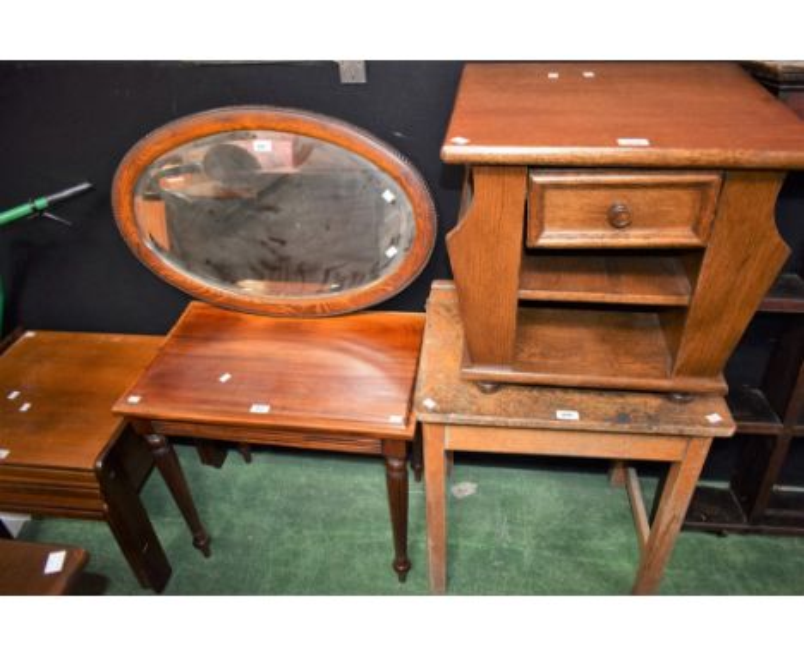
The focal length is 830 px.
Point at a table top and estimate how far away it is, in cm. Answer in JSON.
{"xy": [545, 400], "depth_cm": 169.0}
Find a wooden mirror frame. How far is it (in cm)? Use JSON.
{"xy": [277, 124], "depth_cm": 181.6}
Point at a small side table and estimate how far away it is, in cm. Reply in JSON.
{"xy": [557, 437], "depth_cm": 169.8}
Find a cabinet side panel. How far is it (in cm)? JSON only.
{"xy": [732, 272], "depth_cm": 142.2}
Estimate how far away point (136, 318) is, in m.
2.35
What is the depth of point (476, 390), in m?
1.72
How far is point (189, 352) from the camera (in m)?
2.03
